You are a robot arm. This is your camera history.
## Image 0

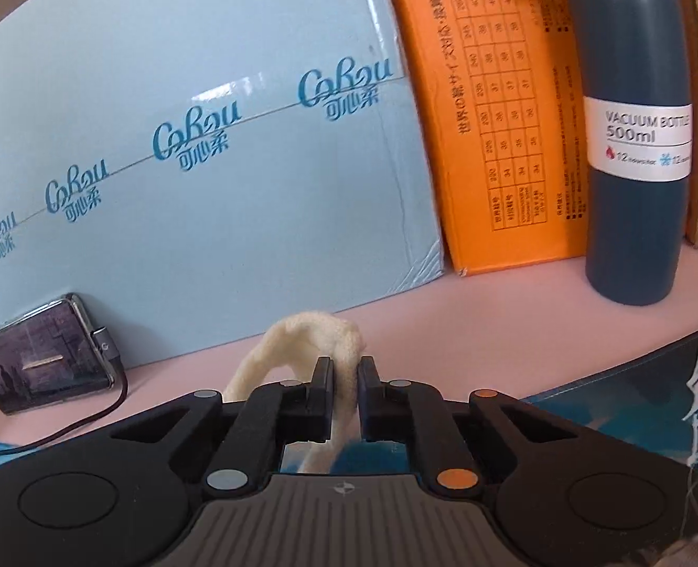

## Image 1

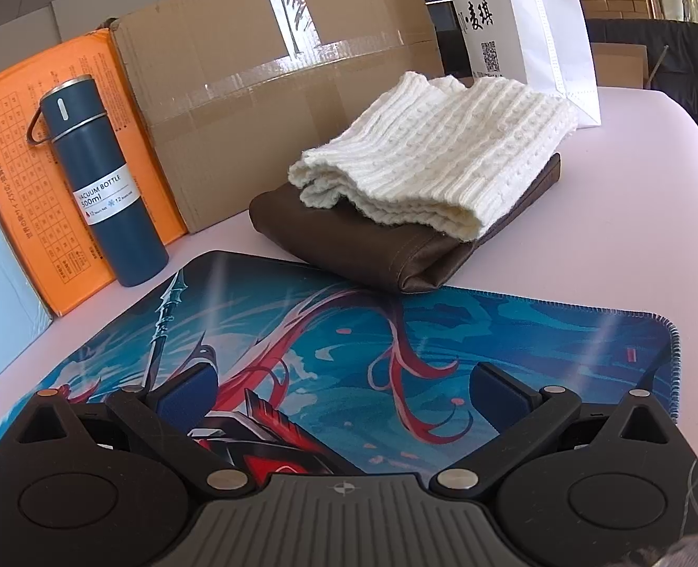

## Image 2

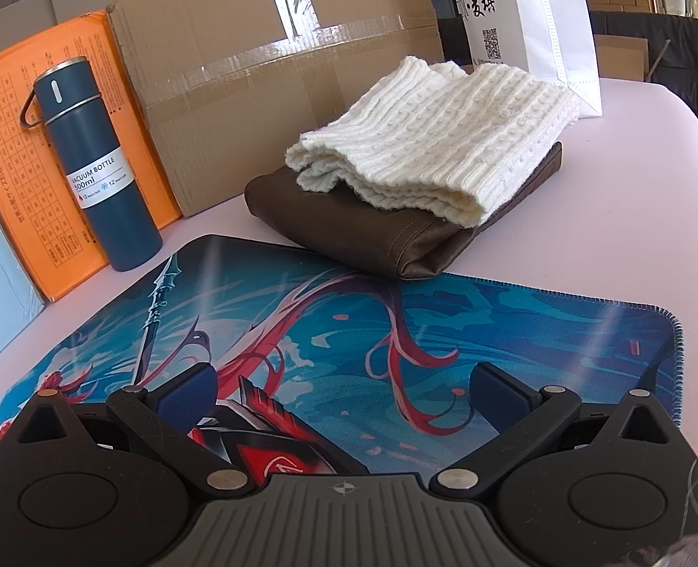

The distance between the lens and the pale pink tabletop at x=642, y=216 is 21.4 cm.
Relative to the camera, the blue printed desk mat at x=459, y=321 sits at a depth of 19.2 cm.
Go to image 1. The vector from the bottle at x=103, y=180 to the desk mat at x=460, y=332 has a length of 34.4 cm.
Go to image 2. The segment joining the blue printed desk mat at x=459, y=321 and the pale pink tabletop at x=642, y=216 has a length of 16.5 cm.
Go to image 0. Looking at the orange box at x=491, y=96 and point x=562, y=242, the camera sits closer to the orange box at x=491, y=96.
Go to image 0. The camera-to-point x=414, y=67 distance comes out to 20.3 cm.
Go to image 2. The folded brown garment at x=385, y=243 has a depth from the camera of 21.6 cm.
